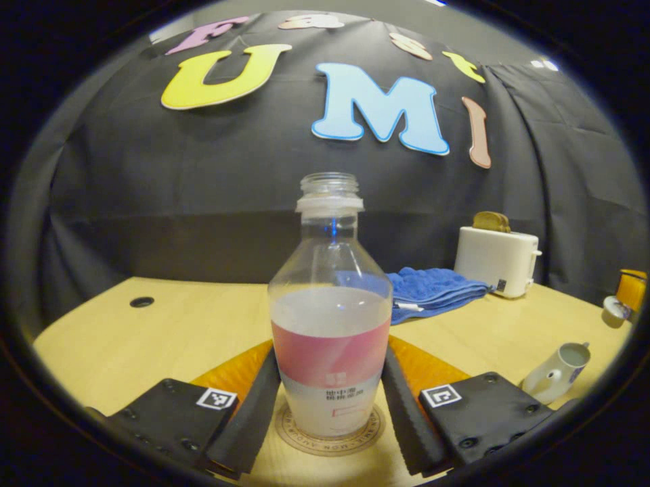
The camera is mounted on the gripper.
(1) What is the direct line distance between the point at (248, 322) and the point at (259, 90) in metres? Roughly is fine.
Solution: 0.58 meters
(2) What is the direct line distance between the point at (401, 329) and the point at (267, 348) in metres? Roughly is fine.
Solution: 0.25 meters
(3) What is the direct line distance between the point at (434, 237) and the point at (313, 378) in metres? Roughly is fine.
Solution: 0.55 meters
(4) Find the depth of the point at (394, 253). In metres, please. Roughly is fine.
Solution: 0.52 meters
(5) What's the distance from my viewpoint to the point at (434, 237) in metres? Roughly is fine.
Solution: 0.54 meters
